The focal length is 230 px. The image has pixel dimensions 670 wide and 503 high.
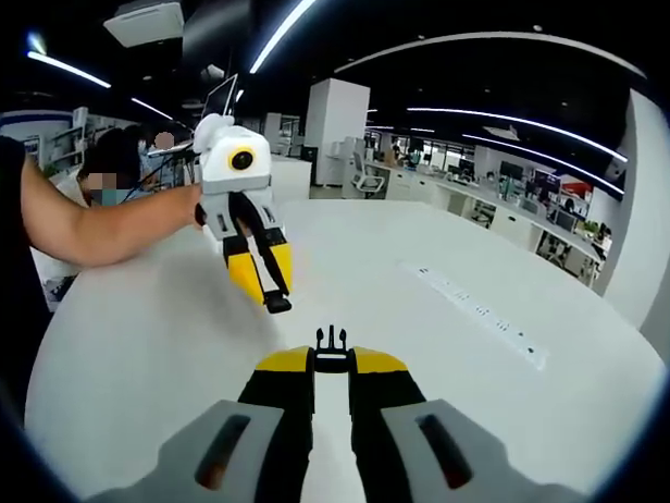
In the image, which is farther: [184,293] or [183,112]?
[183,112]

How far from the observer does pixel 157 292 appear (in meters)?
0.234

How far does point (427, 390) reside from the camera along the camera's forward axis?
168 millimetres

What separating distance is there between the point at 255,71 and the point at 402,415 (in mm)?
5310

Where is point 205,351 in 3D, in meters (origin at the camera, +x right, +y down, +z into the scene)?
(-0.123, 0.095, 0.178)

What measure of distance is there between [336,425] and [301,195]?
2.129m

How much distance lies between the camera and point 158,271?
0.891 ft

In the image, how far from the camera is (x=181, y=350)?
0.170 metres

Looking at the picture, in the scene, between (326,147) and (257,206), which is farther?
(326,147)

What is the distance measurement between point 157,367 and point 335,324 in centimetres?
19.3

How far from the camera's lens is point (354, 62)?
3063 mm

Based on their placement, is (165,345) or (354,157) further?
(354,157)

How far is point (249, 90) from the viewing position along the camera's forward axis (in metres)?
4.503

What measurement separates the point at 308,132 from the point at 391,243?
5.096 m

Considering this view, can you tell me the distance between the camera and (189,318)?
210 mm

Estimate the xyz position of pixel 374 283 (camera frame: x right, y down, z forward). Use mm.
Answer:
(57, 46, 326)

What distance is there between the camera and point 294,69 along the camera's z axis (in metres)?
3.570
